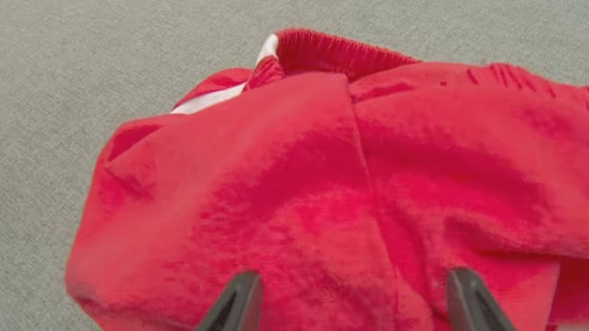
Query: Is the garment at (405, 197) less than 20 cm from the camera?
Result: Yep
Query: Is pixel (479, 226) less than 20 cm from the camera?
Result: Yep
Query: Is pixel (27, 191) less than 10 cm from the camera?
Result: Nope
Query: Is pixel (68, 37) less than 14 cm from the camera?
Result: Nope
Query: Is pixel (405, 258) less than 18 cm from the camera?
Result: Yep
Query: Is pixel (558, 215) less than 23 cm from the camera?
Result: Yep
